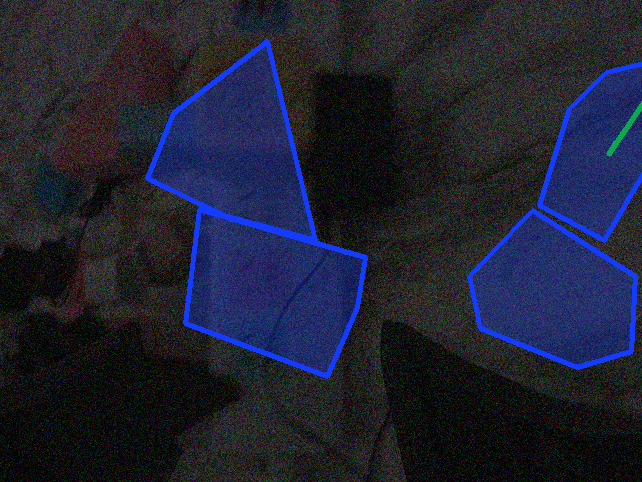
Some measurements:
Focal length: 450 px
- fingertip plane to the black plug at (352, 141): 11.3 cm.
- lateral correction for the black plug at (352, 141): Right.
